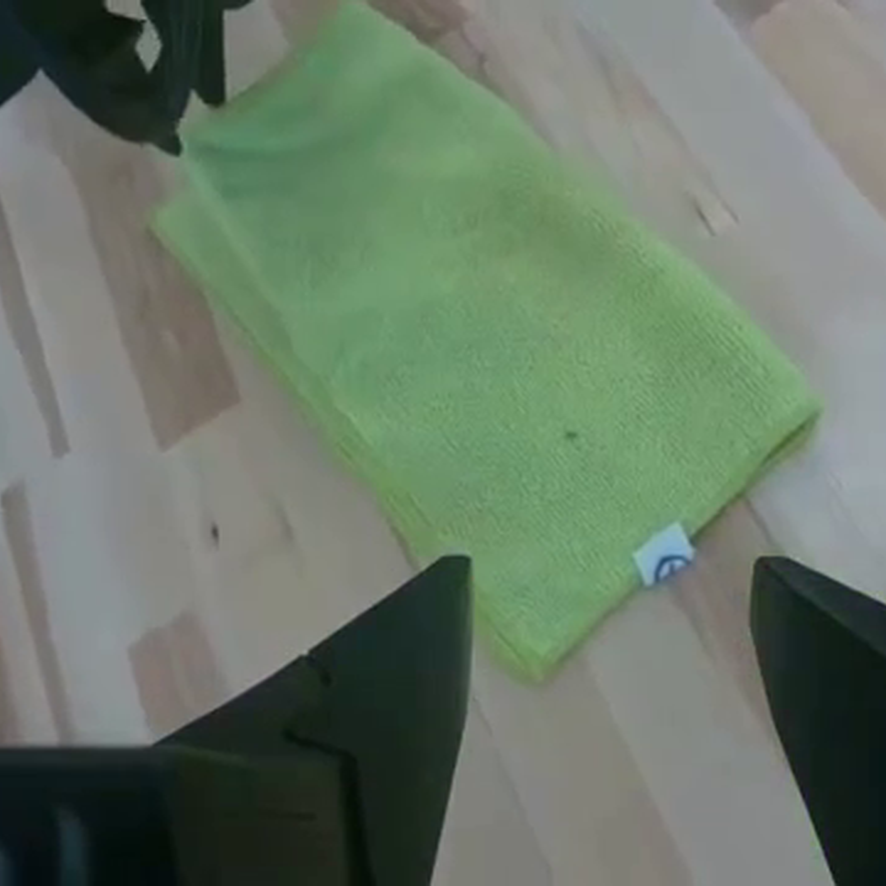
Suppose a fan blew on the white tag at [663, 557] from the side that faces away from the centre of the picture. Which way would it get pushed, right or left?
left
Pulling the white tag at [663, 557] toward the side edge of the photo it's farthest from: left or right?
left
